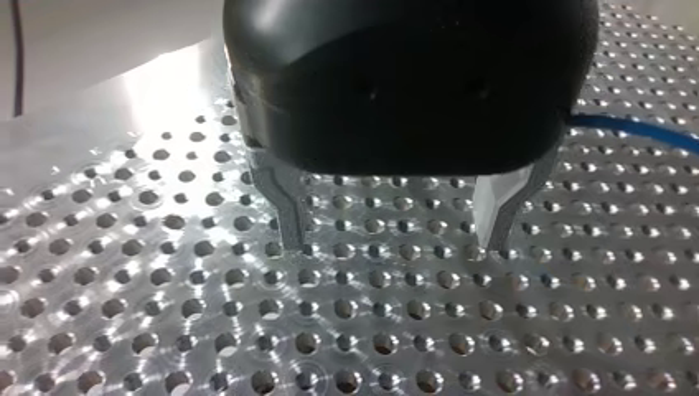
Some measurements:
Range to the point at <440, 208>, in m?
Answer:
0.231 m
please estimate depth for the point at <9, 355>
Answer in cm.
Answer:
17.1 cm
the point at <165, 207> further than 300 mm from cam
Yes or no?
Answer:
no
